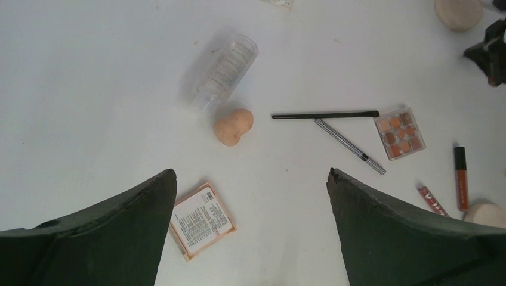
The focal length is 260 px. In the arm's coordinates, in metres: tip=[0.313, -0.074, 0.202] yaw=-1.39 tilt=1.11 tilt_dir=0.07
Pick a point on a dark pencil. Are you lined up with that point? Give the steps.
Dark pencil: at (373, 113)
Spot straight below the gripper: (219, 188)
Gap right in the picture ≈ 0.232 m
Gap up in the picture ≈ 0.115 m
Picture right, in the arm's axes = (cos(yaw), sin(yaw)) = (cos(-1.39), sin(-1.39)) = (0.180, -0.984)
Picture up, in the arm's axes = (-sin(yaw), cos(yaw)) = (0.984, 0.180)
Move = gap right × picture right + gap up × picture up = 0.232 × (0.180, -0.984) + 0.115 × (0.984, 0.180) = (0.155, -0.208) m
New position = tip + move = (0.313, -0.074) + (0.155, -0.208) = (0.468, -0.282) m
Distance to move = √(0.155² + (-0.208)²) = 0.259 m
Lined up (within 0.02 m)? 0.259 ≥ 0.02, so no
